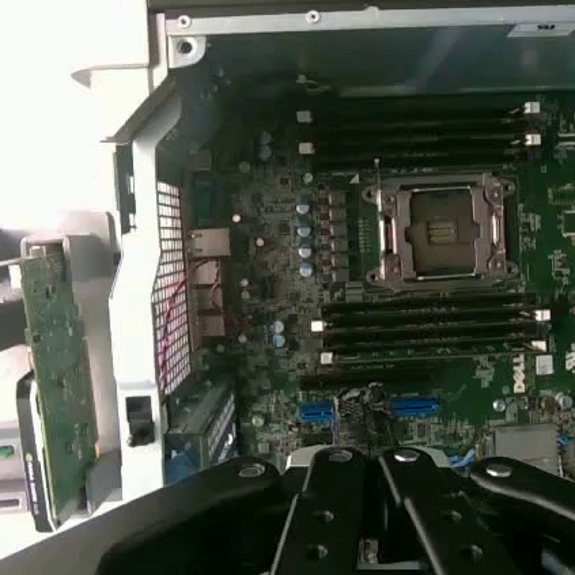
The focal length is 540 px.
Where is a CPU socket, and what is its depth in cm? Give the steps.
Location: (441, 222)
Endpoints: (381, 234), (505, 228)
Apparent size = √((505 − 381)² + (234 − 228)²) = 124 px
Real size ≈ 8.3 cm
Depth = focal length × real size / apparent size = 540 × 8.3 / 124 = 36.1 cm
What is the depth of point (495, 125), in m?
0.35
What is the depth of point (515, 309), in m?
0.36
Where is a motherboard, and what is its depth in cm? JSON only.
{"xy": [416, 268], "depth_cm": 35.8}
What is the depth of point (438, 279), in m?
0.36
